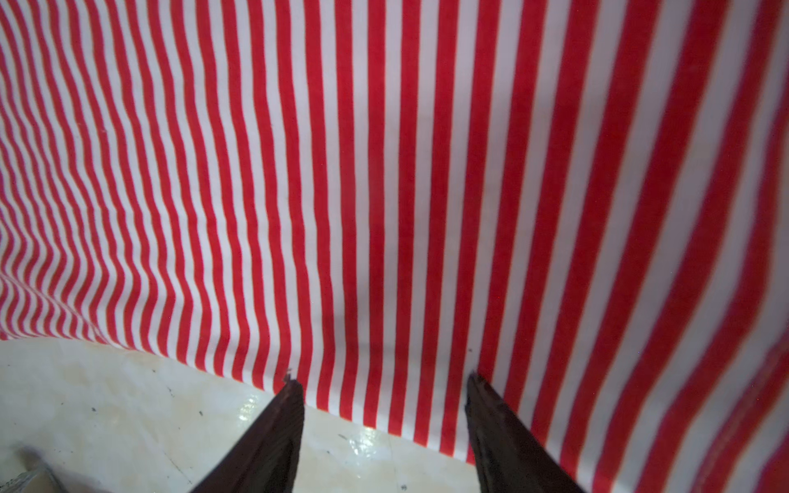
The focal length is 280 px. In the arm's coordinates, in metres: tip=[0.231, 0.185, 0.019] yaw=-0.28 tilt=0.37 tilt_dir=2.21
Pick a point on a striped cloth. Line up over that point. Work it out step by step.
Striped cloth: at (374, 197)
Going straight down, the gripper lands at: (388, 375)
Offset right in the picture ≈ -0.005 m
Offset up in the picture ≈ 0.062 m
Picture right, in the arm's axes = (cos(yaw), sin(yaw)) = (cos(-0.28), sin(-0.28)) = (0.961, -0.276)
Picture up, in the arm's axes = (-sin(yaw), cos(yaw)) = (0.276, 0.961)
Move = offset right · picture right + offset up · picture up = -0.005 · (0.961, -0.276) + 0.062 · (0.276, 0.961) = (0.012, 0.061) m
Target = tip + move = (0.231, 0.185) + (0.012, 0.061) = (0.243, 0.246) m
Distance to move = √(0.012² + 0.061²) = 0.062 m
Lined up before the move (within 0.02 m)? 0.062 ≥ 0.02, so no
